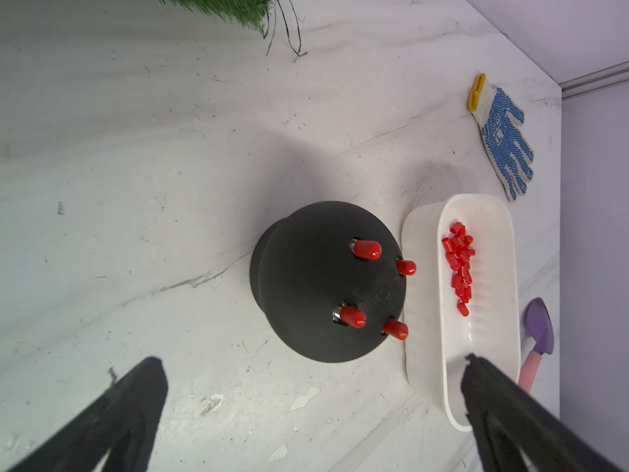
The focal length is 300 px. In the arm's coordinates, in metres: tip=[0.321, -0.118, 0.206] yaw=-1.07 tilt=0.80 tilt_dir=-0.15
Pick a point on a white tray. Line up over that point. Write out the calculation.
White tray: at (438, 321)
Going straight down, the gripper lands at: (200, 296)
Offset right in the picture: about 0.227 m
Offset up in the picture: about -0.034 m
Picture right, in the arm's axes = (cos(yaw), sin(yaw)) = (cos(-1.07), sin(-1.07)) = (0.480, -0.877)
Picture up, in the arm's axes = (-sin(yaw), cos(yaw)) = (0.877, 0.480)
Move = offset right * picture right + offset up * picture up = 0.227 * (0.480, -0.877) + (-0.034) * (0.877, 0.480) = (0.079, -0.215) m
Target = tip + move = (0.321, -0.118) + (0.079, -0.215) = (0.400, -0.333) m
Length of the move = sqrt(0.079^2 + (-0.215)^2) = 0.229 m
Lined up to begin with (within 0.02 m)? 0.229 >= 0.02, so no
